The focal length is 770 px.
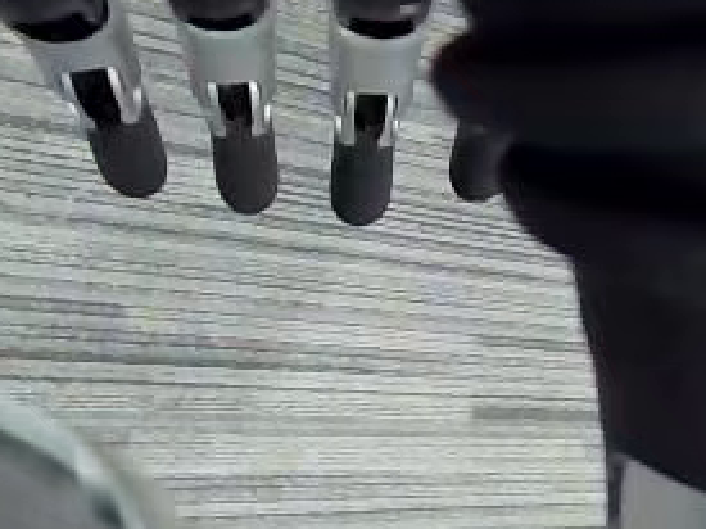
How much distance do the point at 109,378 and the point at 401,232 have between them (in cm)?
26.3

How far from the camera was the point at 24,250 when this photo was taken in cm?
49.7

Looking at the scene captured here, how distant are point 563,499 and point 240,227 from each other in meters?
0.369

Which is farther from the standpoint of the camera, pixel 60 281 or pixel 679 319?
pixel 60 281

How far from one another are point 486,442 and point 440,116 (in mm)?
279

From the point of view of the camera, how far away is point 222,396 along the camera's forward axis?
21.28 inches

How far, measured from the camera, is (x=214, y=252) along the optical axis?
55.9 cm

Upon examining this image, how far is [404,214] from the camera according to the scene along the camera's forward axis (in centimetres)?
64.7

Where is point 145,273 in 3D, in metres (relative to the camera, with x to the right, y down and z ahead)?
(-0.143, 0.007, 0.531)

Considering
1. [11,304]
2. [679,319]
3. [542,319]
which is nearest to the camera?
[679,319]

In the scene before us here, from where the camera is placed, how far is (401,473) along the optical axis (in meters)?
0.598

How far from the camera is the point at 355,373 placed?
0.597m

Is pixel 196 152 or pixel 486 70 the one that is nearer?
pixel 486 70

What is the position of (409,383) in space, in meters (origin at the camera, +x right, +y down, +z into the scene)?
(0.045, 0.097, 0.617)

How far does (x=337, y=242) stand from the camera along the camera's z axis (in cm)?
61.1

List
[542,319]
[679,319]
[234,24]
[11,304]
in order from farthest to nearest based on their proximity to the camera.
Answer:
[542,319] > [11,304] > [234,24] > [679,319]

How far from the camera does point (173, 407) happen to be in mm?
523

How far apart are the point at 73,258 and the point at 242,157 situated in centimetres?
37.5

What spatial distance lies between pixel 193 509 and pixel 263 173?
1.298 ft

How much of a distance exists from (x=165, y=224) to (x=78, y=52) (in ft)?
1.365

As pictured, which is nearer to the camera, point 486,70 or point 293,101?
point 486,70

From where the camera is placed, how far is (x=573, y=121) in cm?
6.3

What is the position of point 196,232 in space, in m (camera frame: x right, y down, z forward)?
(-0.112, -0.021, 0.555)
